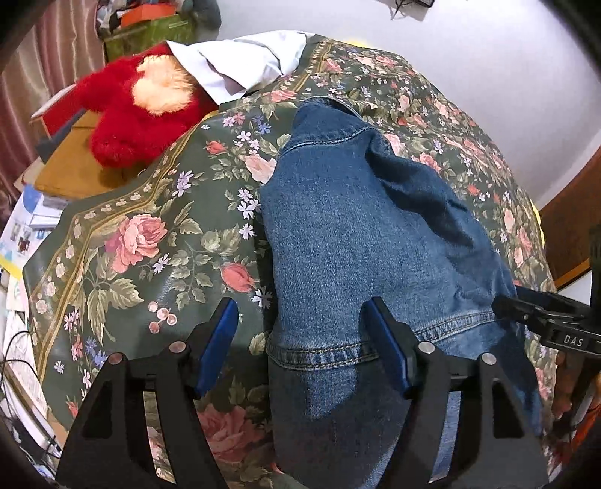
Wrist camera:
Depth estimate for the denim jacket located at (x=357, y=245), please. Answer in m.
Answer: 0.124 m
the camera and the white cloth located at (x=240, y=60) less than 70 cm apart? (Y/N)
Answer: Y
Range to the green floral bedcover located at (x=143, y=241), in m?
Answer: 0.137 m
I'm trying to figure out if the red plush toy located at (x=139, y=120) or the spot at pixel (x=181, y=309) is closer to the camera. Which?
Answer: the spot at pixel (x=181, y=309)
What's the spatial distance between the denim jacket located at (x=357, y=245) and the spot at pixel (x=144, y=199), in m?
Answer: 0.184 m
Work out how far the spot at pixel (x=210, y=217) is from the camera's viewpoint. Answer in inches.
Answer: 6.0 in
